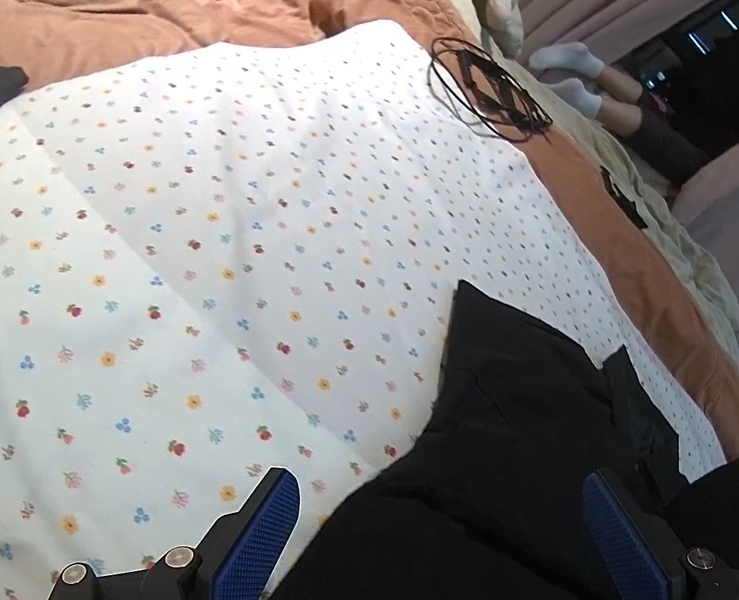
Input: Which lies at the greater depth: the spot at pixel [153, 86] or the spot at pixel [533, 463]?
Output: The spot at pixel [153, 86].
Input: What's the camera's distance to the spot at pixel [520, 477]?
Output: Roughly 23.0 centimeters.
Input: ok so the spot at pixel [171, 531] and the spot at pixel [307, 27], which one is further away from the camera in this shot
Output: The spot at pixel [307, 27].
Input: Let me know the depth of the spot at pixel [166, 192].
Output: Roughly 24.5 centimeters.
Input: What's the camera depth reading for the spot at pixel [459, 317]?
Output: Roughly 31.3 centimeters.
